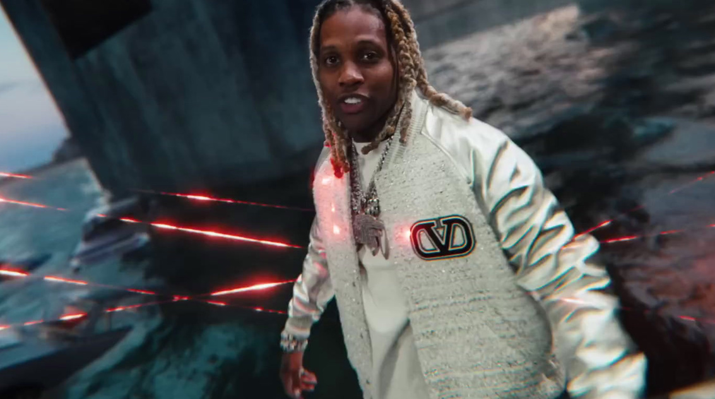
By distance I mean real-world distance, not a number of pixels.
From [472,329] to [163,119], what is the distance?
328 inches

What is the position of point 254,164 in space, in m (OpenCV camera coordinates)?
(-1.81, -0.64, 7.68)

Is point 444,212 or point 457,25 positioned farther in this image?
point 457,25

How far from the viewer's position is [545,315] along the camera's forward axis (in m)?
1.17

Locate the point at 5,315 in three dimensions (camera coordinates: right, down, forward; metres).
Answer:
(-5.49, 1.82, 7.23)

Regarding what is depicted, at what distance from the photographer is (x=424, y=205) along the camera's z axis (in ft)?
3.78

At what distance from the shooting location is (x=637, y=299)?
278 cm

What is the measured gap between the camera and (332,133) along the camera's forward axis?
1415mm

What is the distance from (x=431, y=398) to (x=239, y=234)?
19.1ft

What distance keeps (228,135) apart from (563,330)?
7356 mm

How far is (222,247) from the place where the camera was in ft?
21.4

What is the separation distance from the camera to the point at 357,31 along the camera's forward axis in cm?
114

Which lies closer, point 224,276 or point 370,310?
point 370,310

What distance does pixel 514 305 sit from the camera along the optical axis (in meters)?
1.13

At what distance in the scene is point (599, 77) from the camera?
32.4 ft

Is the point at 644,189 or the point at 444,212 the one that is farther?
the point at 644,189

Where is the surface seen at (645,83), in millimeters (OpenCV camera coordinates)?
(6085, -2455, 8245)

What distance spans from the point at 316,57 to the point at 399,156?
41 cm

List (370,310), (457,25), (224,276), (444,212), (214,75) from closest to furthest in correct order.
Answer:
(444,212)
(370,310)
(224,276)
(214,75)
(457,25)

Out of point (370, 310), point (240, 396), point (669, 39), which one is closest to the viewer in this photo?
point (370, 310)

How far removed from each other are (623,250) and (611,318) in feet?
9.39

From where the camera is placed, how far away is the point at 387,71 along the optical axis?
1175 millimetres

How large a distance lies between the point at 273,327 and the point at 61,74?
8562 millimetres
